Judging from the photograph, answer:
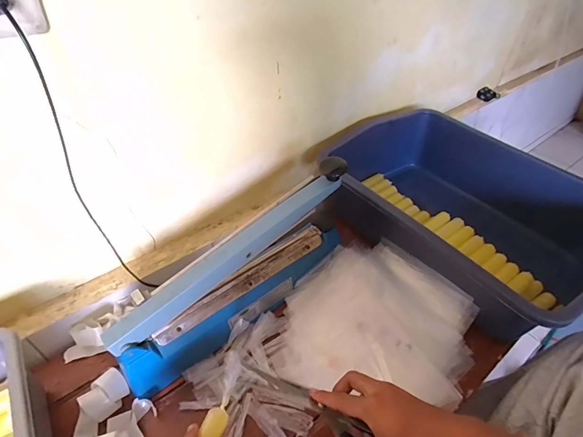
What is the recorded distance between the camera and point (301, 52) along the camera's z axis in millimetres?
613

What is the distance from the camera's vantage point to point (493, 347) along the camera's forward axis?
547 mm

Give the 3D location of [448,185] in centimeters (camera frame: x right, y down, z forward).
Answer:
(38.0, -7.8, 83.2)

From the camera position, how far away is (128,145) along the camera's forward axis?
524 mm

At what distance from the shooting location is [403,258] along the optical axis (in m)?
0.627

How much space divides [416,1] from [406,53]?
10.2 centimetres

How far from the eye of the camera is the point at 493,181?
74.7 centimetres

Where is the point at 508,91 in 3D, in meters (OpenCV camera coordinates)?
(0.771, -0.450, 1.220)

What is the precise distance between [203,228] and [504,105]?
1190 millimetres

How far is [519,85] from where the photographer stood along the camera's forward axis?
124.1 cm

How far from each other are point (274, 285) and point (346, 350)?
0.152 metres

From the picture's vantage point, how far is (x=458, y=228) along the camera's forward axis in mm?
686

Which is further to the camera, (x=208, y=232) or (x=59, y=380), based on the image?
(x=208, y=232)

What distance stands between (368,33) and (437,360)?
61.2 cm

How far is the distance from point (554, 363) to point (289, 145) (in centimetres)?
57.8

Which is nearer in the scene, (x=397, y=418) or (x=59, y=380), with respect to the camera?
(x=397, y=418)

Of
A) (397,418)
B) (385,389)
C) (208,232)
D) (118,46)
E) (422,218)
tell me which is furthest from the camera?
(422,218)

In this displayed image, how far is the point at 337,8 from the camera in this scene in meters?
0.615

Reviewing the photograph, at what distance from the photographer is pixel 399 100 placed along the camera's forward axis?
2.839 ft

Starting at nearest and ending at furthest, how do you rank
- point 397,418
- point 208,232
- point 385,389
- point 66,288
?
point 397,418 < point 385,389 < point 66,288 < point 208,232

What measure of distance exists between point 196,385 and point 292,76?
524 mm

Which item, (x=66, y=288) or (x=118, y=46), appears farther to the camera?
(x=66, y=288)

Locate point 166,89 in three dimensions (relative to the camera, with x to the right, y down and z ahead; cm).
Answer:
(-18.1, -18.6, 52.3)
